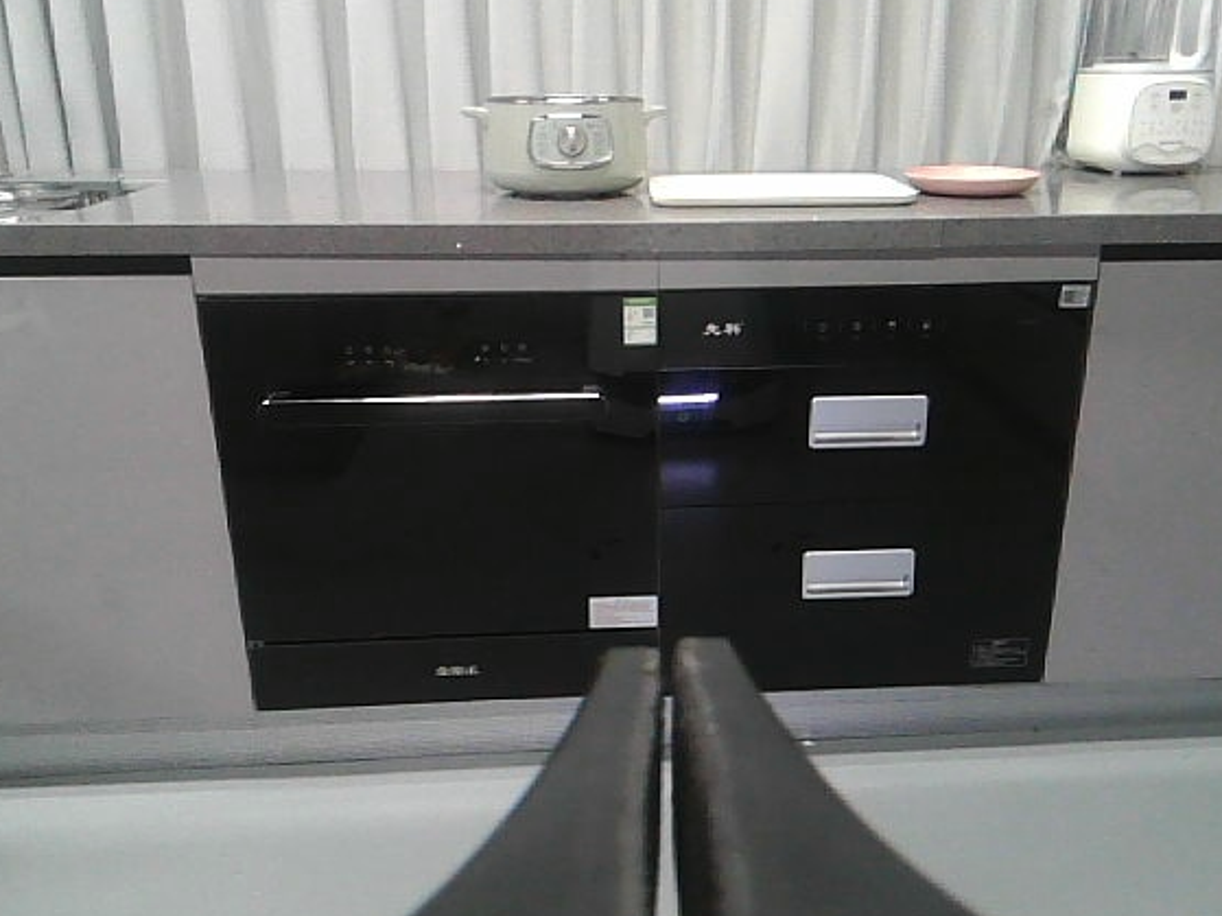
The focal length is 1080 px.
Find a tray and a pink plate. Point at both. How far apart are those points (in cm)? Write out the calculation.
Tray: at (783, 191), depth ≈ 158.9 cm
Pink plate: at (973, 180), depth ≈ 157.4 cm
Difference in the image plane ≈ 27.3 cm
Depth difference = 158.9 − 157.4 = 1.5 cm
Straight-line distance = √(difference in the image plane² + depth difference²) = √(27.3² + 1.5²) = 27.3 cm
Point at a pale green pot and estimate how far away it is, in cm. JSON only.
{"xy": [565, 145], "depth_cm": 152.5}
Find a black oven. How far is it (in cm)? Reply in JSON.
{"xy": [447, 492], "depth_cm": 150.1}
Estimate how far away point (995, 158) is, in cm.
201.3
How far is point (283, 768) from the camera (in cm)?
164.7
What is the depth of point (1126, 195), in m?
1.610
